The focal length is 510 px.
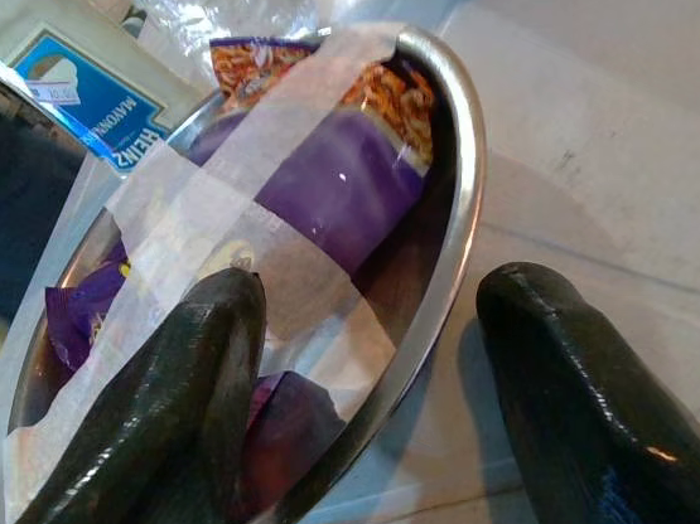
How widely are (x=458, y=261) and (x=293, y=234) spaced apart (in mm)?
40

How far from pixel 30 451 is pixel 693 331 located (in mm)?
158

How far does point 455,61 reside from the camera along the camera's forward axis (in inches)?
4.69

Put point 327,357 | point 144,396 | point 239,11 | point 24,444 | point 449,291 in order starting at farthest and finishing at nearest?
point 239,11
point 24,444
point 327,357
point 449,291
point 144,396

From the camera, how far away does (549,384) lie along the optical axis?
0.072 m

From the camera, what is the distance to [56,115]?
0.205m

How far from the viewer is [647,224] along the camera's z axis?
96 millimetres

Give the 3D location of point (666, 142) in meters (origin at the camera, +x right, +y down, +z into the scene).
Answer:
(0.062, -0.023, 0.100)

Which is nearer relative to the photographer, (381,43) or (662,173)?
(662,173)

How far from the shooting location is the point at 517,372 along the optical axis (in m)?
0.082

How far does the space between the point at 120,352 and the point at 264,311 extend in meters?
0.050

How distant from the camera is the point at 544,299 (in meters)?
0.080

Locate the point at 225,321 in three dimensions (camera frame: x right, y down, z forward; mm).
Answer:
(-19, 9, 75)

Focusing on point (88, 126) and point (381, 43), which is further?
point (88, 126)

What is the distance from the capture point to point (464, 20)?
0.529 ft

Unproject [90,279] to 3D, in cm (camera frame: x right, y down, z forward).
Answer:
(-9.2, 0.6, 17.4)

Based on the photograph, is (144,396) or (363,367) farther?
(363,367)

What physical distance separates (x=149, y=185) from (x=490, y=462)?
0.462 feet

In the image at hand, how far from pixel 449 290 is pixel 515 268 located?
0.046 feet

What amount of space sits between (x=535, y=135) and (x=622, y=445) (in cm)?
8.1

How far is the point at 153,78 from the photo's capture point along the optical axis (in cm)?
20.8

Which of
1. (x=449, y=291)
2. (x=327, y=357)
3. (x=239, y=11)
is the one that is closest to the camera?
(x=449, y=291)

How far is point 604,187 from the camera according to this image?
0.105m
